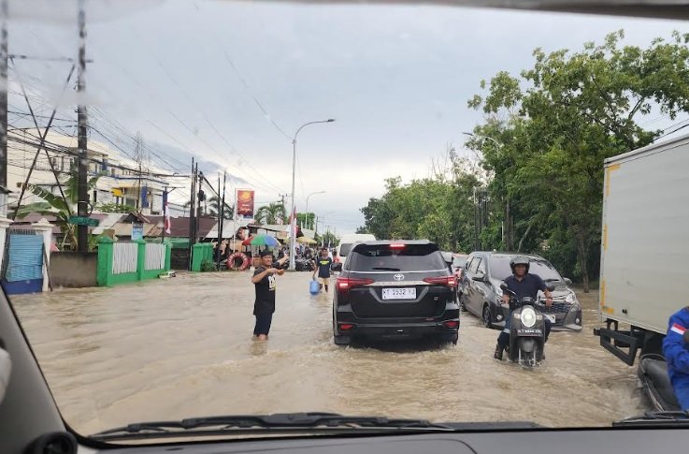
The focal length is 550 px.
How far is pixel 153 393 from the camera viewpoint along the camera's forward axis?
18.9ft

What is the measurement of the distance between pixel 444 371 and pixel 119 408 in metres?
3.71

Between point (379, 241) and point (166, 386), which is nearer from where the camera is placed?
point (166, 386)

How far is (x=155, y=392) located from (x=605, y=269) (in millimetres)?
5417

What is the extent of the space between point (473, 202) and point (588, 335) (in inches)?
1012

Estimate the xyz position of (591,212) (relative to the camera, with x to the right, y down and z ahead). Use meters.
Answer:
(9.64, -0.58, 21.36)

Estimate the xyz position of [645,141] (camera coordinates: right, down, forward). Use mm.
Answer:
(9502, -2685, 17266)

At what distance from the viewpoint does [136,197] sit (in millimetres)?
42469

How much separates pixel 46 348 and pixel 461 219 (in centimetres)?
3636

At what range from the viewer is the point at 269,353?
7.99m

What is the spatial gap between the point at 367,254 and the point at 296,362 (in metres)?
1.74

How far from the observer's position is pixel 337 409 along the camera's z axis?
5160 millimetres

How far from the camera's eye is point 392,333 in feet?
23.5

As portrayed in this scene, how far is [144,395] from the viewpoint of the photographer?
5.65 metres

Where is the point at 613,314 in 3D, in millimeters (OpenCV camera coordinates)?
(3171, 1035, 6441)

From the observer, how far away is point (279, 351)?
812 centimetres

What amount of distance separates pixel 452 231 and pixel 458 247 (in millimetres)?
1624

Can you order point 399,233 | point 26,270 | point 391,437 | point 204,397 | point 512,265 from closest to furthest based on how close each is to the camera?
point 391,437, point 204,397, point 512,265, point 26,270, point 399,233

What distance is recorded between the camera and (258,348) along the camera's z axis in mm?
8352

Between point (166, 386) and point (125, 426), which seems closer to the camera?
point (125, 426)

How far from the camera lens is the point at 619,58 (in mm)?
17672

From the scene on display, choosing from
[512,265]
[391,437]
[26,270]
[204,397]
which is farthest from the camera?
[26,270]

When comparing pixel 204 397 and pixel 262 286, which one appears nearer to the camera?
pixel 204 397
